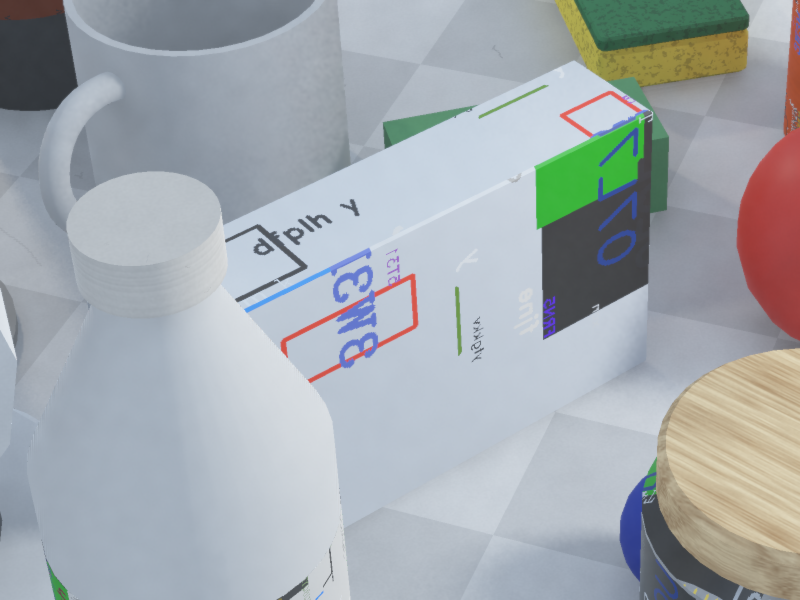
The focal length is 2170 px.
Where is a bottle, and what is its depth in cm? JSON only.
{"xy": [179, 422], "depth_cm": 42.8}
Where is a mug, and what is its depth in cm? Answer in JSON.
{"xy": [202, 100], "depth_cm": 69.3}
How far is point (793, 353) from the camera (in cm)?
52.5
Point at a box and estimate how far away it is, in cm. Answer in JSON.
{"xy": [459, 278], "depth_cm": 60.8}
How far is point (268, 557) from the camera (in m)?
0.444
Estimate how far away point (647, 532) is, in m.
0.509
